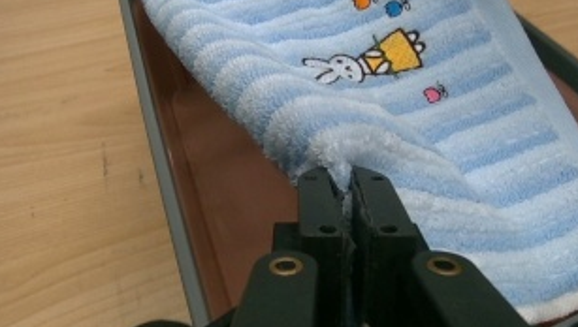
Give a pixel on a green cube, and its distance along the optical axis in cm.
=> not in the image
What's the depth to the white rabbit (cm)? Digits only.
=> 19.6
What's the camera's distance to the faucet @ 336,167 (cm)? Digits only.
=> not in this picture
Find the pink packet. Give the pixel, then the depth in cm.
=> no pink packet visible
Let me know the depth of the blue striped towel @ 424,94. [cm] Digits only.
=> 19.0
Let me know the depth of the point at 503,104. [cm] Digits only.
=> 18.1
